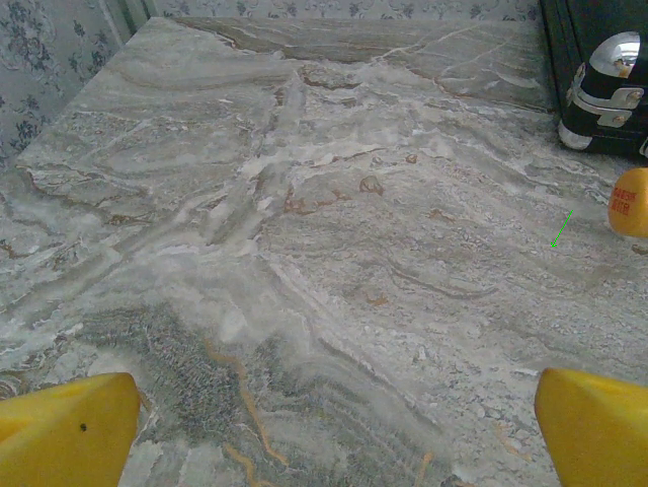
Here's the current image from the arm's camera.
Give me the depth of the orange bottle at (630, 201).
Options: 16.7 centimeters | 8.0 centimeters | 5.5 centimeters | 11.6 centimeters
16.7 centimeters

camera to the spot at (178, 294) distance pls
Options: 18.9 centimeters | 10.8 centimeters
18.9 centimeters

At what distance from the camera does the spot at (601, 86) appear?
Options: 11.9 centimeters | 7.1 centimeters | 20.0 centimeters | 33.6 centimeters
20.0 centimeters

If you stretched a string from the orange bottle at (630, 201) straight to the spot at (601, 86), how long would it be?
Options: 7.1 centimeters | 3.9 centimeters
7.1 centimeters

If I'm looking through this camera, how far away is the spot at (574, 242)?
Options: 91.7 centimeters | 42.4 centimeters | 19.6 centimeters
19.6 centimeters

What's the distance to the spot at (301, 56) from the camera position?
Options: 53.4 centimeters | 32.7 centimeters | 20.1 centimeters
32.7 centimeters

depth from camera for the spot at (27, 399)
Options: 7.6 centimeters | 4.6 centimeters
7.6 centimeters

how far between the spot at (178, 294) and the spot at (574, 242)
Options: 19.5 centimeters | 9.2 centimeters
19.5 centimeters

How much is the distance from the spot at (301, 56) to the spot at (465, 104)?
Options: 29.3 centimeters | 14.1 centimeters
14.1 centimeters

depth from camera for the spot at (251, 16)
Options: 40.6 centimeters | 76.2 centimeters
40.6 centimeters

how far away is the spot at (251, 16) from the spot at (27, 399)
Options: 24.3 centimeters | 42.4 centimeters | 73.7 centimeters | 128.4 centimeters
42.4 centimeters

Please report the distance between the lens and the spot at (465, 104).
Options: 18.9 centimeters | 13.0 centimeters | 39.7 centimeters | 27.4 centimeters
27.4 centimeters

